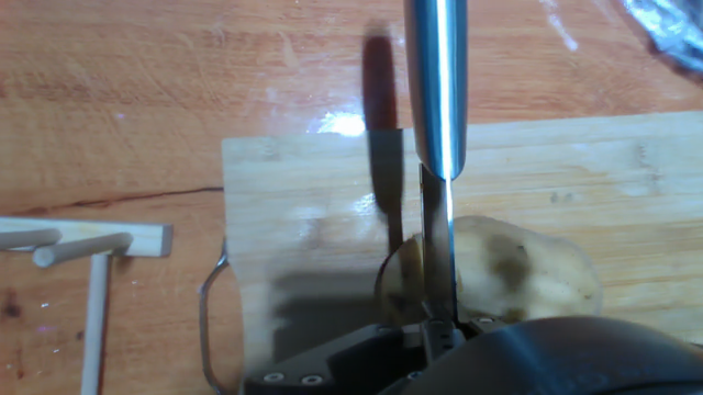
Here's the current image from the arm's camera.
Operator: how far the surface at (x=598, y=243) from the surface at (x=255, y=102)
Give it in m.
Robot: 0.244
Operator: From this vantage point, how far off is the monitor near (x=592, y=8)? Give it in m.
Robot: No monitor in view.
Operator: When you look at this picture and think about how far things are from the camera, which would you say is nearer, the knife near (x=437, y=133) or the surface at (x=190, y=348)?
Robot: knife near (x=437, y=133)
